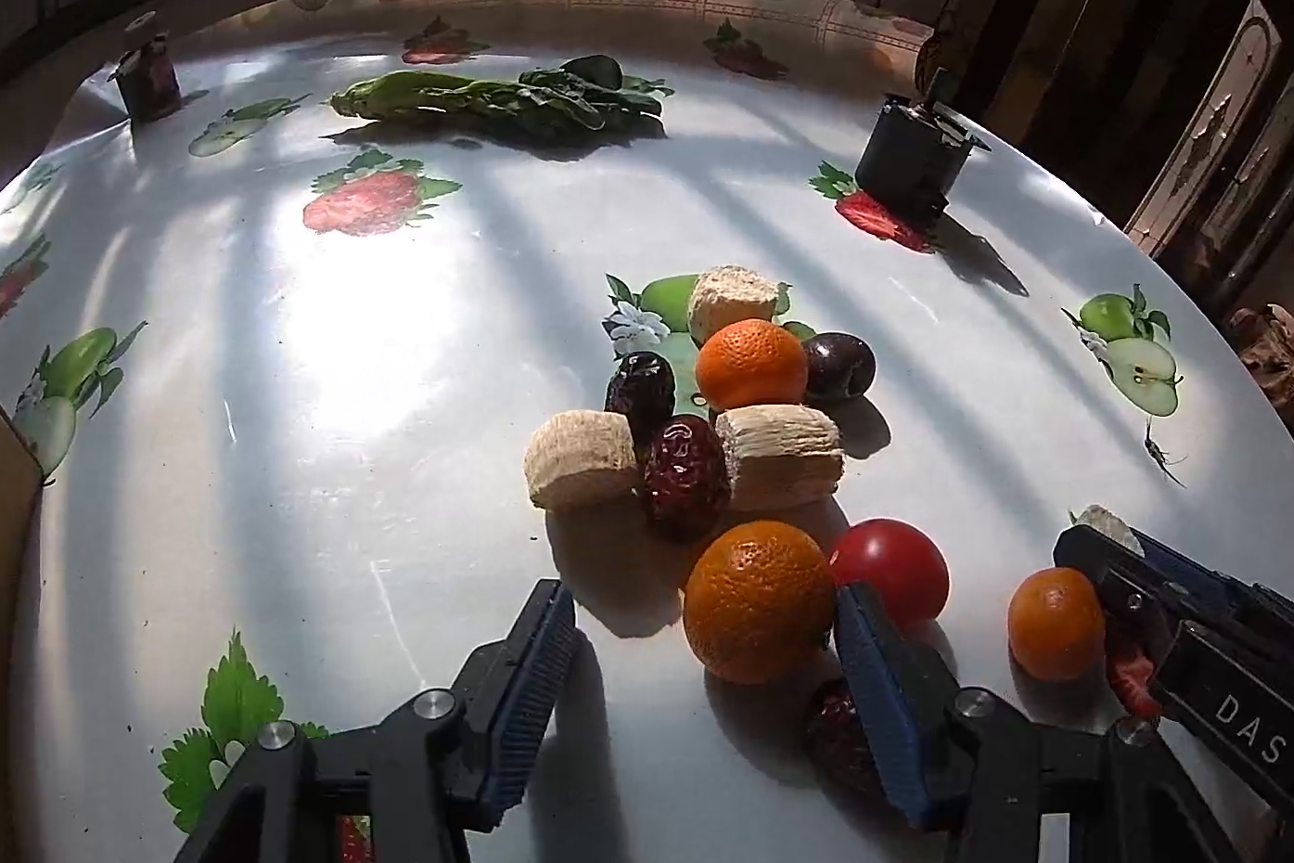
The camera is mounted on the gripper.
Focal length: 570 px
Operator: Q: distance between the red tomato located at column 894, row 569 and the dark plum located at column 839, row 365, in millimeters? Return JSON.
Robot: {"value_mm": 73}
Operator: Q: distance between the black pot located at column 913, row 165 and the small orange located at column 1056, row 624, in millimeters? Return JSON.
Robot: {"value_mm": 258}
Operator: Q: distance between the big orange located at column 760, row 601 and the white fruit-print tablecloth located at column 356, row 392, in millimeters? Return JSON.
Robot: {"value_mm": 129}
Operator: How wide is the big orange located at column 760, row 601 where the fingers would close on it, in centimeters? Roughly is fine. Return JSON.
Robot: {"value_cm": 3}
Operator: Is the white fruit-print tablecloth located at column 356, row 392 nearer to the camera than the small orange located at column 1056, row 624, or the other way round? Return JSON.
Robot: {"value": "small orange"}
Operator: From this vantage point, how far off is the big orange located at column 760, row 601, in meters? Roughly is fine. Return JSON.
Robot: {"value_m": 0.10}
